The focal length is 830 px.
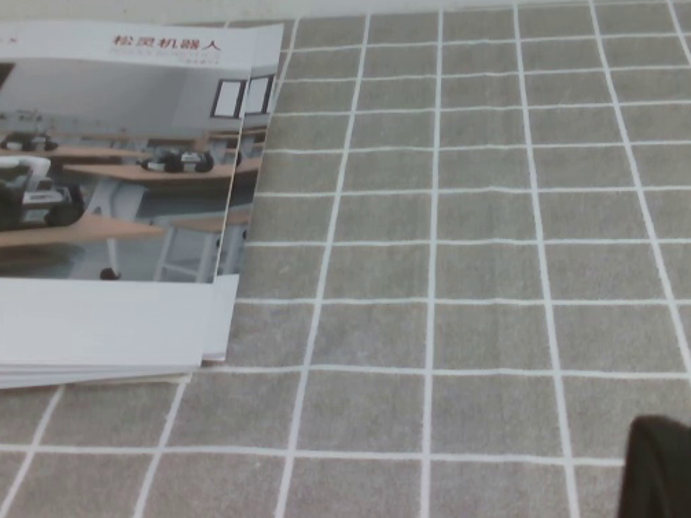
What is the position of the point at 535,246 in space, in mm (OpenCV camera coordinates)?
(86, -6, 376)

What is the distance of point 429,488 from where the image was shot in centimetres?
28.6

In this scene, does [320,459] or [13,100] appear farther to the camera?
[13,100]

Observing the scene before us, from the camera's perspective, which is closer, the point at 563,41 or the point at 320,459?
the point at 320,459

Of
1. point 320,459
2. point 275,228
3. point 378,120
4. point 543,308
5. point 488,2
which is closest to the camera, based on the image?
point 320,459

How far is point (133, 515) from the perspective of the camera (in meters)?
0.289

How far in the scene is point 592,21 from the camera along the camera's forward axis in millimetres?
531

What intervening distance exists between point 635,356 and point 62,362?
8.82 inches

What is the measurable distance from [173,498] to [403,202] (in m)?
0.183

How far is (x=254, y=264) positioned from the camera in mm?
384

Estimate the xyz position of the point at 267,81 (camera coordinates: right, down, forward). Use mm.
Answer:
(-46, -104, 489)

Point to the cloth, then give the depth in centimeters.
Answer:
[507,179], 41.5 centimeters

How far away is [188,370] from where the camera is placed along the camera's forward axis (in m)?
0.333

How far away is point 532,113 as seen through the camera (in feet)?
1.503

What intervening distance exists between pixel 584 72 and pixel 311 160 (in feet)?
0.564

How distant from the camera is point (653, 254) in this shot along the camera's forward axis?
36.5 centimetres

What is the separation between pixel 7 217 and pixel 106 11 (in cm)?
24.7

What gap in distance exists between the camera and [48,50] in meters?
0.517
